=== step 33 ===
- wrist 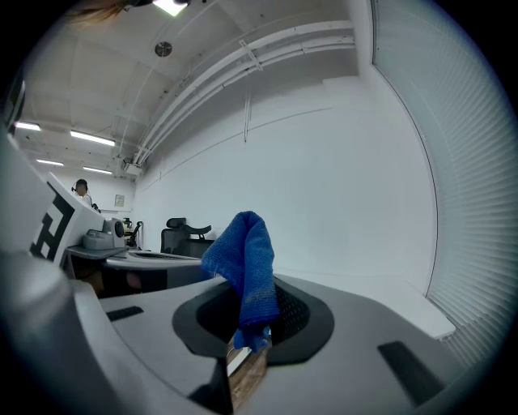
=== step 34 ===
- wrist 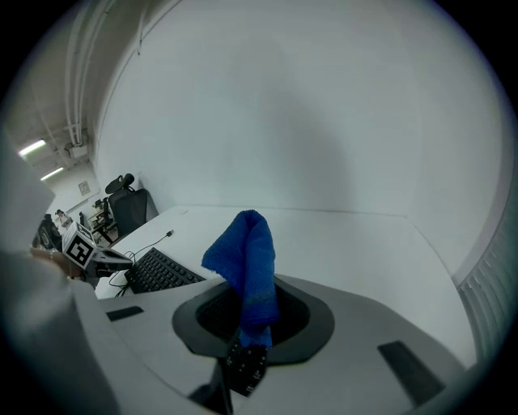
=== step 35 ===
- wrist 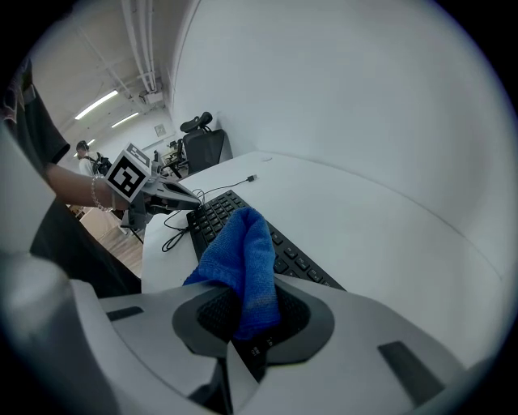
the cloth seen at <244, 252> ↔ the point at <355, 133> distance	41.1 centimeters
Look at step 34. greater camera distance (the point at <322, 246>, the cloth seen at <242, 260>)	The point at <322, 246>
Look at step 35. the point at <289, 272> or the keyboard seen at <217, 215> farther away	The keyboard seen at <217, 215>
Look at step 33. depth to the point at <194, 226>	151.0 centimeters
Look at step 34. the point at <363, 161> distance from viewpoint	27.8 centimeters
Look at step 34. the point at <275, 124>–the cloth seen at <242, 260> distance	39.9 centimeters
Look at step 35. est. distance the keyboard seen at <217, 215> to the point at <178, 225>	11.8 centimeters
